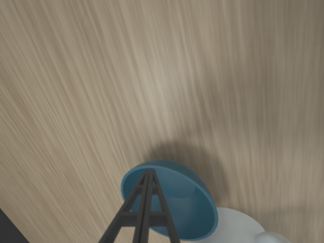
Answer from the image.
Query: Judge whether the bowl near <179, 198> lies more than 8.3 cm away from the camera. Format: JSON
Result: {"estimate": true}
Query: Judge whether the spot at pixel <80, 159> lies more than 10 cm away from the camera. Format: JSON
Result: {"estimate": true}
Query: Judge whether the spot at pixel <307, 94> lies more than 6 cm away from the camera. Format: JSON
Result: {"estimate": true}
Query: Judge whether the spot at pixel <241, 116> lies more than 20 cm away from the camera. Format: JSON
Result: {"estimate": false}
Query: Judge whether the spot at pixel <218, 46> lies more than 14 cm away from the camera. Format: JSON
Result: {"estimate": false}
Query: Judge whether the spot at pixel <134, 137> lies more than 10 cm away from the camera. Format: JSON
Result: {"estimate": true}
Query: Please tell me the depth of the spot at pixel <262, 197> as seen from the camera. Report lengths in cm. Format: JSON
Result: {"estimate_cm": 15}
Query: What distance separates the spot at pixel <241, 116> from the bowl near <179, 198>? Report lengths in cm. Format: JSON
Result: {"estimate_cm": 13}
